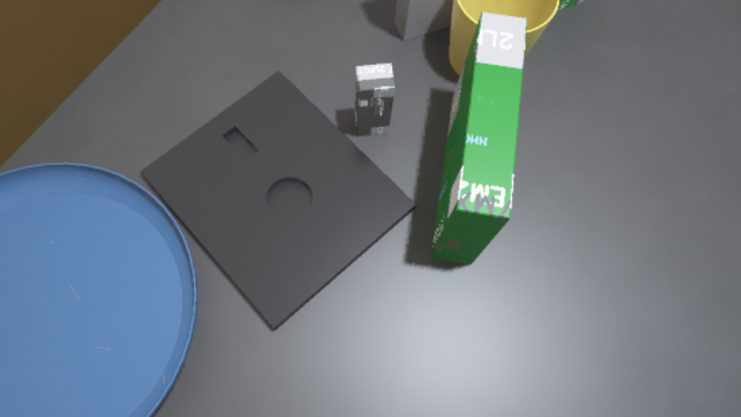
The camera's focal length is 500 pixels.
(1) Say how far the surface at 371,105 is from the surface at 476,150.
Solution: 108 mm.
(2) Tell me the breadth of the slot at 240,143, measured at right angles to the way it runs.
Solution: 14 mm.
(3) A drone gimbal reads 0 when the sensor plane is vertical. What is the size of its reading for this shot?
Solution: 67 deg.
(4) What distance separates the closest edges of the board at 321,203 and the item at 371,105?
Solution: 10 mm.
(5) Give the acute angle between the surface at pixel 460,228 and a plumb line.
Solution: 0 deg.
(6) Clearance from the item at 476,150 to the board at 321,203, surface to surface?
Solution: 18 mm.
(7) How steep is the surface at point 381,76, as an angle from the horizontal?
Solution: 0 deg.
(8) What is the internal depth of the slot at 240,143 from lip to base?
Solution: 7 mm.
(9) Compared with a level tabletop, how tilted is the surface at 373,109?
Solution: 90 deg.
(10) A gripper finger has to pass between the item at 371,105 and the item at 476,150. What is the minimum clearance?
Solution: 50 mm.
